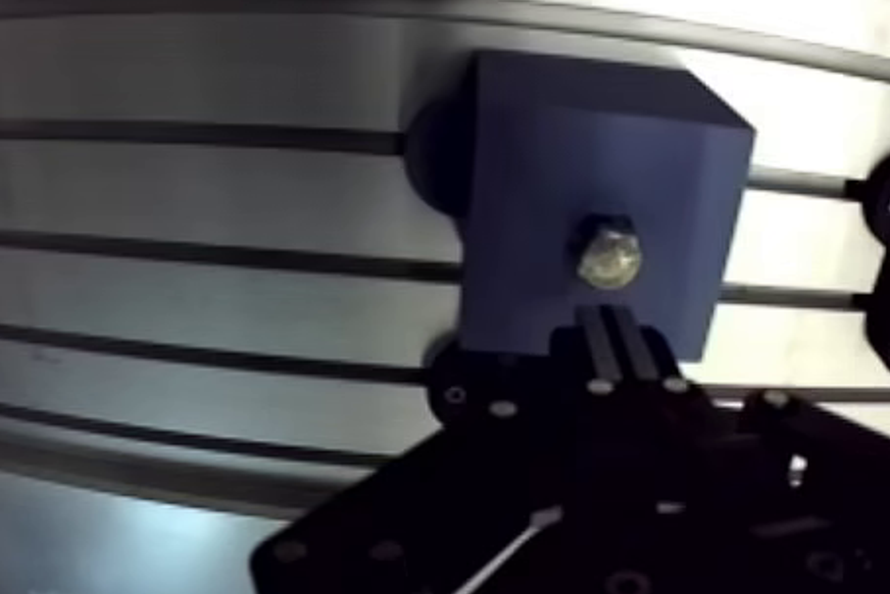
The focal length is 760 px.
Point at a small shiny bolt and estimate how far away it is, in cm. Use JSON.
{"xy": [614, 255], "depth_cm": 19.5}
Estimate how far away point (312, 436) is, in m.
0.326
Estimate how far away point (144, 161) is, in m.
0.267
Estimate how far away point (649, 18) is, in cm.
24.7
